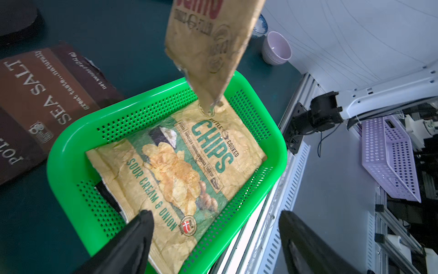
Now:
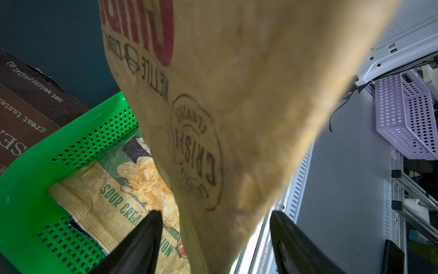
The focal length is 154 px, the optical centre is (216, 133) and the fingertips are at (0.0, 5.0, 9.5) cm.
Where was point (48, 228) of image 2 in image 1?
[82, 184]
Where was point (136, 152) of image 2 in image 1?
[159, 137]
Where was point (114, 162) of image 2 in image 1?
[140, 142]
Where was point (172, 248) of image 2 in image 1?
[176, 225]
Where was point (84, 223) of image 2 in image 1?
[110, 186]
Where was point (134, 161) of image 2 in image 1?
[156, 144]
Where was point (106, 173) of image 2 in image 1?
[134, 149]
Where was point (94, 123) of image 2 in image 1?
[132, 108]
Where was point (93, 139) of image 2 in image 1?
[127, 121]
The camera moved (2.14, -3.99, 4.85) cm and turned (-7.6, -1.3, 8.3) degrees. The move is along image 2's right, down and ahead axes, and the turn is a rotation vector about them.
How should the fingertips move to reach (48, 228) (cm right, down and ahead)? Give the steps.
Same point in image 1: (82, 184)
Lens distortion: small
With the camera's turn undone = (82, 184) rotated by (7.6, 1.3, -8.3) degrees = (100, 179)
Shift in x = 100 - 48 = 52 px
Pixels from centre = 100 - 216 = -116 px
Depth = (focal length · move right - pixels from centre · move ahead) / shift = (154 · 2.14 - (-116) · 4.85) / 52 = (329.56 - (-562.6)) / 52 = 892.16 / 52 = 17.2 cm
Right of the camera ≈ -18.9 cm
Down from the camera ≈ 10.1 cm
From the fingertips = (right, down, depth) - fingertips = (-18.9, 10.1, 17.2) - (0.0, 5.0, 9.5) = (-18.9, 5.1, 7.7) cm
Is that point where the fingertips would close? no
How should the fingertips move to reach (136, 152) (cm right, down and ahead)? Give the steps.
Same point in image 1: (159, 137)
Lens distortion: small
With the camera's turn undone = (159, 137) rotated by (7.6, 1.3, -8.3) degrees = (163, 125)
Shift in x = 163 - 136 = 27 px
Pixels from centre = 163 - 216 = -53 px
Depth = (focal length · move right - pixels from centre · move ahead) / shift = (154 · 2.14 - (-53) · 4.85) / 27 = (329.56 - (-257.05)) / 27 = 586.61 / 27 = 21.7 cm
Right of the camera = (x - centre x) · depth / focal length = (136 - 216) · 21.7 / 154 = -11.3 cm
Down from the camera = (y - centre y) · depth / focal length = (152 - 133) · 21.7 / 154 = 2.7 cm
From the fingertips = (right, down, depth) - fingertips = (-11.3, 2.7, 21.7) - (0.0, 5.0, 9.5) = (-11.3, -2.3, 12.2) cm
Is that point where the fingertips would close? no
